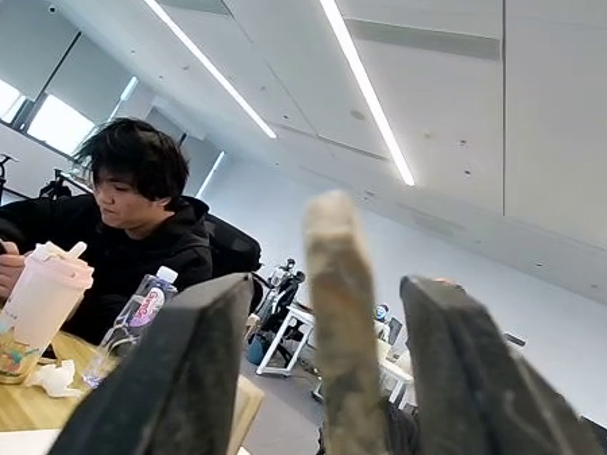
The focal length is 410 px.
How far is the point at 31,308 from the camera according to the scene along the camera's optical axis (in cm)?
57.0

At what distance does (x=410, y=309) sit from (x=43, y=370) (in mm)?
656

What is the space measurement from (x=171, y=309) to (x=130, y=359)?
1.2 cm

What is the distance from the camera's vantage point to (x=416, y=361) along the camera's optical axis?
81 mm

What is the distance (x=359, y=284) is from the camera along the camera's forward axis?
0.088 meters

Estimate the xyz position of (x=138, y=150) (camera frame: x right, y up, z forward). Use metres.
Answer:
(-0.373, 0.173, 0.943)

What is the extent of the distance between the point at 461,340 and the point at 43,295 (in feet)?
2.109

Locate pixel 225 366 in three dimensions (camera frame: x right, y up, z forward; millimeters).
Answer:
(-15, -27, 79)

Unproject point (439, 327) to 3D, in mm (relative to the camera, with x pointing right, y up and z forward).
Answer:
(24, -18, 71)

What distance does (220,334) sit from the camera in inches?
3.03

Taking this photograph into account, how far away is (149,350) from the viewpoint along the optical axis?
0.066 meters

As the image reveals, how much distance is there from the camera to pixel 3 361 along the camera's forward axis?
0.550m

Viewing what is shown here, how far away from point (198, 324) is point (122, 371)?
1.4 cm

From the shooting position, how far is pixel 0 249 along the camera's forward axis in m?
0.891

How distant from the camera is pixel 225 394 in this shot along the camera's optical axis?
0.260ft

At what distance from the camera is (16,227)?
108.4 centimetres

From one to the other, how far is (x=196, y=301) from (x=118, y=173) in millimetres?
960
